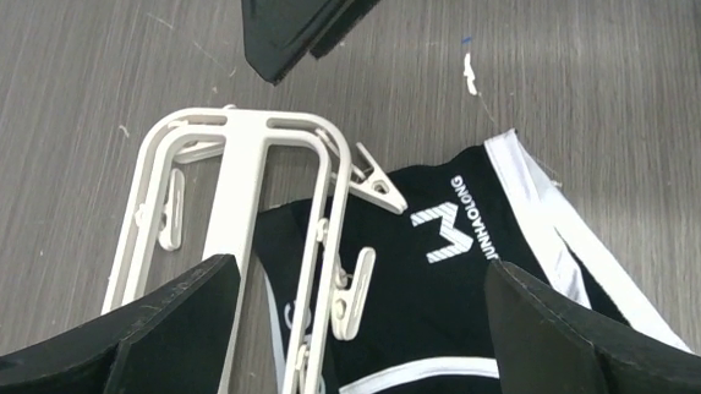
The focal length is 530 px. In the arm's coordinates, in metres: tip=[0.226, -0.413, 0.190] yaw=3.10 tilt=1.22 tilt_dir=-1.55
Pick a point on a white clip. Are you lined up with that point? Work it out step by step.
White clip: at (170, 235)
Going straight down, the gripper lands at: (412, 333)
Error right in the image ≈ -0.153 m
Error up in the image ≈ 0.065 m
Image right, in the arm's axes = (cos(yaw), sin(yaw)) = (cos(3.10), sin(3.10)) = (-0.999, 0.042)
Image up, in the arm's axes = (-sin(yaw), cos(yaw)) = (-0.042, -0.999)
Move = error right · image right + error up · image up = -0.153 · (-0.999, 0.042) + 0.065 · (-0.042, -0.999) = (0.150, -0.071) m
Goal = tip + move = (0.226, -0.413) + (0.150, -0.071) = (0.376, -0.484) m
Distance to move = √(0.150² + (-0.071)²) = 0.166 m
Lined up (within 0.02 m)? 0.166 ≥ 0.02, so no
